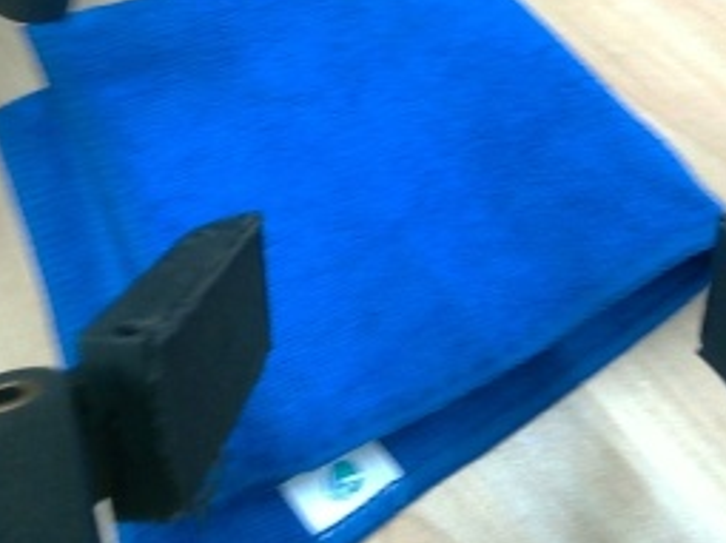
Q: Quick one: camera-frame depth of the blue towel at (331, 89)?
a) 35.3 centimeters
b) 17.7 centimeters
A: b
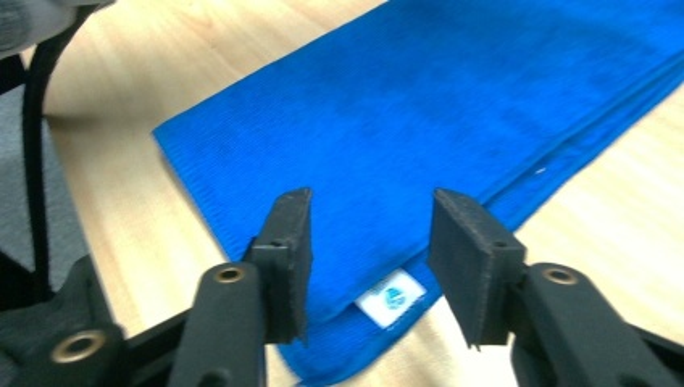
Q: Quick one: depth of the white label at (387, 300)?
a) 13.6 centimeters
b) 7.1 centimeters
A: a
